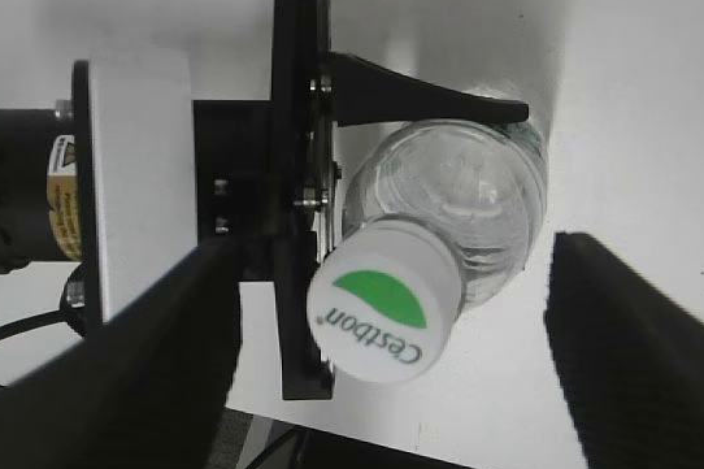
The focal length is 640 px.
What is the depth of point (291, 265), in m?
0.22
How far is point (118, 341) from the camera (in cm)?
8.3
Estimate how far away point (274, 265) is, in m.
0.22
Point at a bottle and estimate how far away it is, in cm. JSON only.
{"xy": [446, 204], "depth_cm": 19.4}
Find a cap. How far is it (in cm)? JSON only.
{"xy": [386, 295], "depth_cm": 13.5}
